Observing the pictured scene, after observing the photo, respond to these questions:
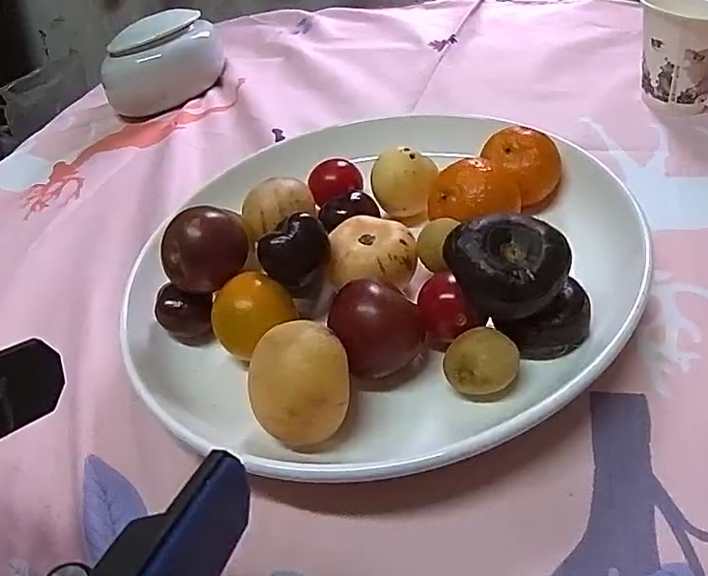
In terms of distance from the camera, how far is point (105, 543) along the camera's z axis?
0.21 metres

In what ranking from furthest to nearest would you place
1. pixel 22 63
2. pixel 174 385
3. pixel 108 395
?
pixel 22 63 → pixel 108 395 → pixel 174 385

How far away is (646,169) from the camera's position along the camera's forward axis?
0.33 m

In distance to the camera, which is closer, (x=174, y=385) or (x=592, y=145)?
(x=174, y=385)

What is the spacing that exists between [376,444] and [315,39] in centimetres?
54.5

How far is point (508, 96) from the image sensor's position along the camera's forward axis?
0.44m

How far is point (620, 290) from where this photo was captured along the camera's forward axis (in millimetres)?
228

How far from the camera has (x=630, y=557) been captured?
0.542 feet

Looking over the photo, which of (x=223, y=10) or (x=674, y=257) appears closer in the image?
(x=674, y=257)

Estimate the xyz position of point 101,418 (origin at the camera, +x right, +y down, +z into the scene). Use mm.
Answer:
(-128, 62, 268)

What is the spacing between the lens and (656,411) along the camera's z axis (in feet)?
0.67

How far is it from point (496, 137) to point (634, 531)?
0.21 m

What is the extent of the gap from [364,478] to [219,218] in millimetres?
136

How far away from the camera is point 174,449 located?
0.24 m

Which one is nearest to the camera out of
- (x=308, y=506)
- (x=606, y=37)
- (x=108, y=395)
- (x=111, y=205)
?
(x=308, y=506)

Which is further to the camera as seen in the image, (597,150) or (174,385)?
(597,150)

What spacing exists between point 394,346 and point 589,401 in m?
0.08

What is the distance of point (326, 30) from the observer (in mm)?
646

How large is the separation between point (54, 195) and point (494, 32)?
45.4 cm

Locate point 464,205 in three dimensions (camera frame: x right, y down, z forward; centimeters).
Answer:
(5.1, -3.9, 26.8)

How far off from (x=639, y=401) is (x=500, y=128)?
0.638ft

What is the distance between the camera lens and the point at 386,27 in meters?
0.61

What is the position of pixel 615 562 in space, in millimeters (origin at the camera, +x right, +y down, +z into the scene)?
(83, 93, 166)
